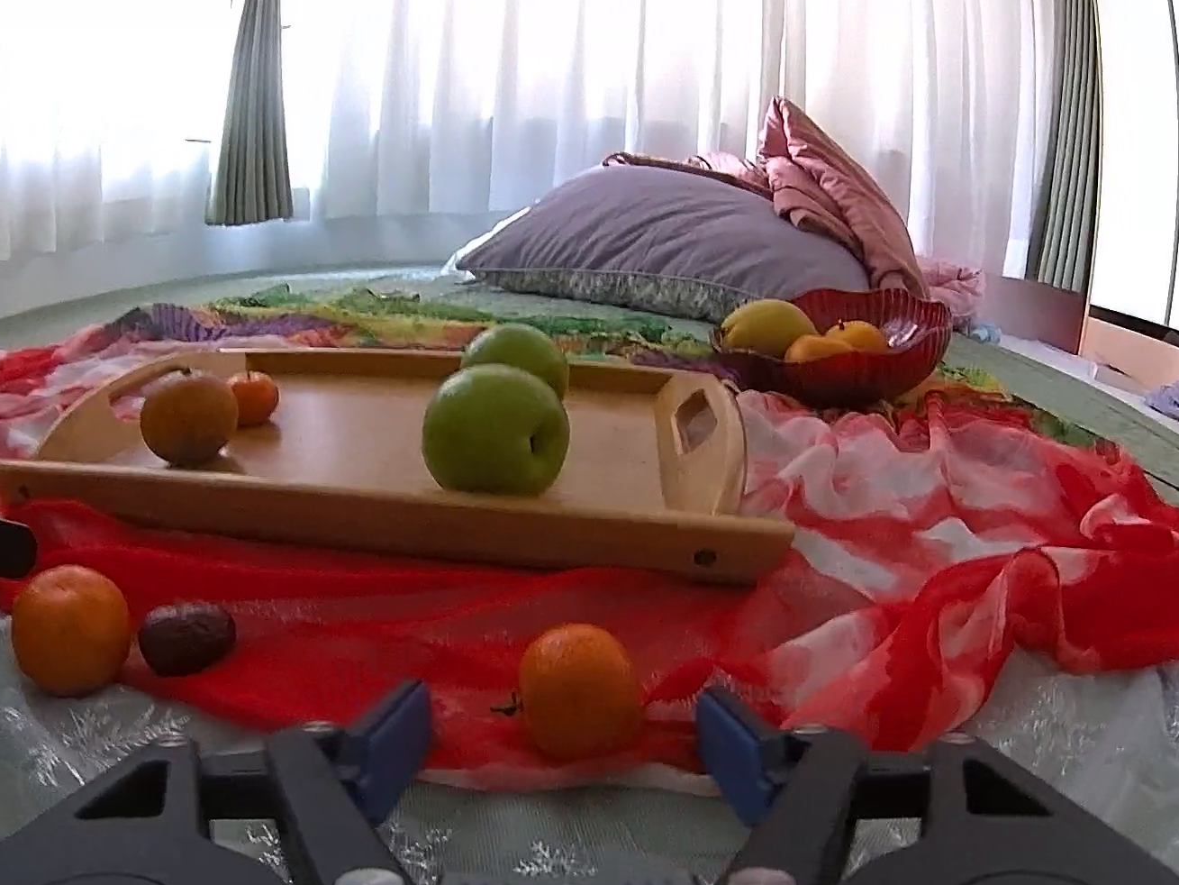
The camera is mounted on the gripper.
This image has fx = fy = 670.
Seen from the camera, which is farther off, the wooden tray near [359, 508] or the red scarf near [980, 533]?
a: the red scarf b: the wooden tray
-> a
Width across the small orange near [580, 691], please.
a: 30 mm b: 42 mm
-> a
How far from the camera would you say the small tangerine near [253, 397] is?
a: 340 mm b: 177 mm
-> a
